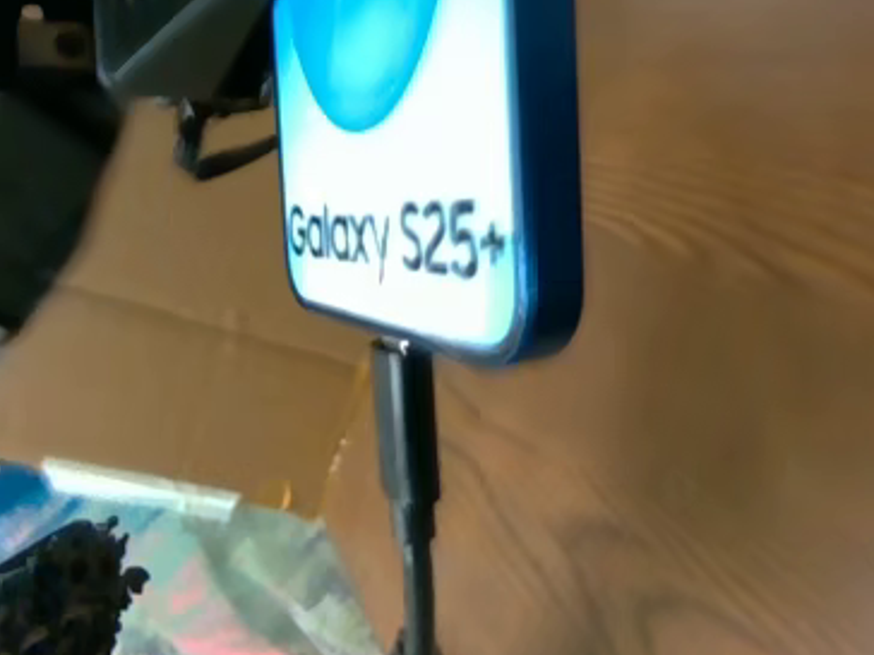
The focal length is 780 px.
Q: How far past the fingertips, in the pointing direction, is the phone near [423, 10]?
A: 21 millimetres
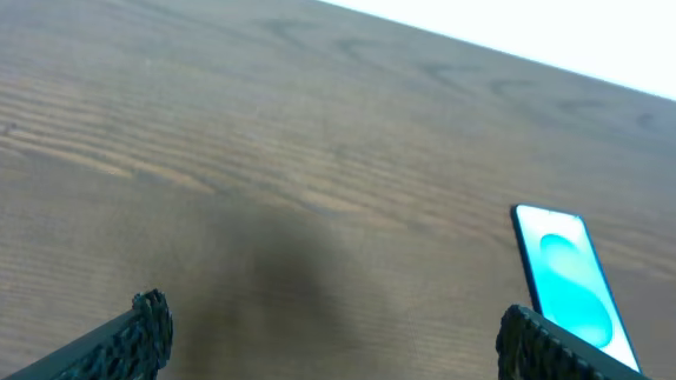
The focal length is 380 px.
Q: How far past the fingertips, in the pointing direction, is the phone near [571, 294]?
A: 174 millimetres
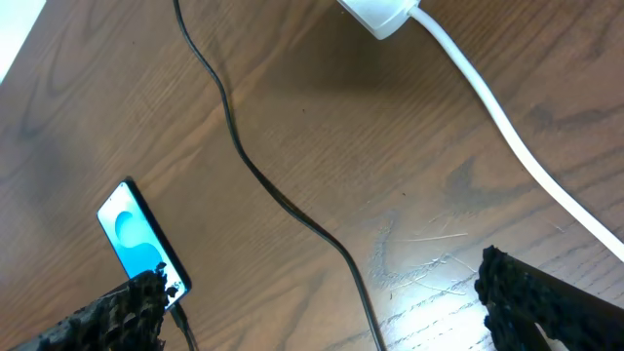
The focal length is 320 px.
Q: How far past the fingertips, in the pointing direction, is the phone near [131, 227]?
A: 241 millimetres
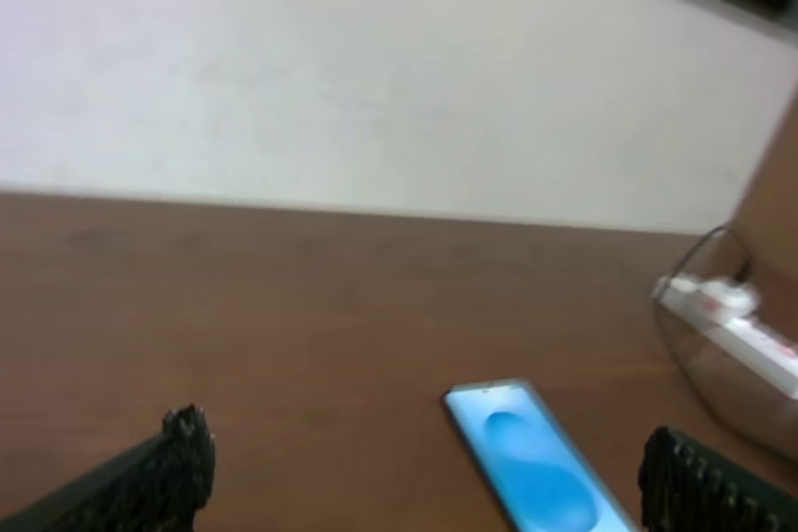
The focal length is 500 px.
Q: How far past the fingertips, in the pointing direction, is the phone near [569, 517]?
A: 139 millimetres
